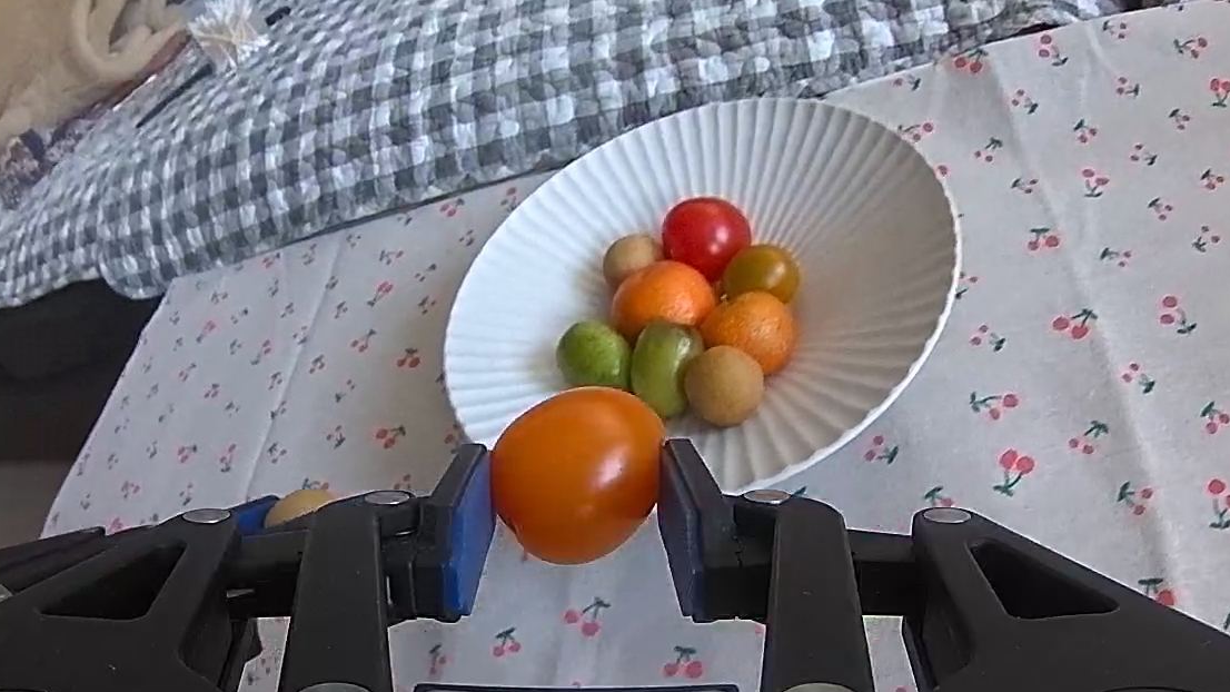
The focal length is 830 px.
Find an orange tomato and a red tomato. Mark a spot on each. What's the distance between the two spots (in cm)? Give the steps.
Orange tomato: pixel (673, 293), depth ≈ 32.4 cm
Red tomato: pixel (574, 468), depth ≈ 12.8 cm
Gap across the image ≈ 4.3 cm
Depth gap = 32.4 − 12.8 = 19.6 cm
Distance = √(gap across the image² + depth gap²) = √(4.3² + 19.6²) = 20.1 cm
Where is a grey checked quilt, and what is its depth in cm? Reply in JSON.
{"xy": [494, 27], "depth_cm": 51.8}
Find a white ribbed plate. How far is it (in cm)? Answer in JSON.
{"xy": [821, 178], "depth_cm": 35.2}
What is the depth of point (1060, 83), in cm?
34.4
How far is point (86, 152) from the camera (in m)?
0.80
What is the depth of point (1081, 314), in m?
0.28
